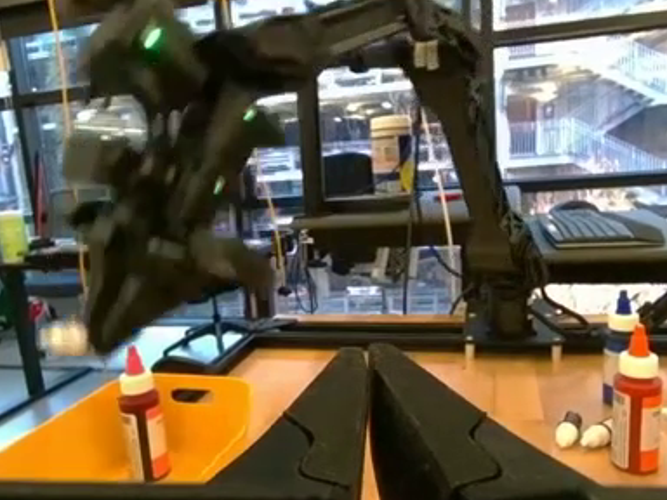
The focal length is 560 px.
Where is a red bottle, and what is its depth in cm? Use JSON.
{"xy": [638, 388], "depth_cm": 43.5}
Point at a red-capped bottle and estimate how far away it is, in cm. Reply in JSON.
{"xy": [141, 407], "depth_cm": 48.0}
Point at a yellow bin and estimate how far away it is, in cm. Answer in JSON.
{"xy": [72, 450], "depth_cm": 45.7}
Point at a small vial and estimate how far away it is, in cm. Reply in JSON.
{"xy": [568, 427], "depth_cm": 50.4}
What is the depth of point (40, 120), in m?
3.64
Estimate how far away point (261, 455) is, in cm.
6.2
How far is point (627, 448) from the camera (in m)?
0.45
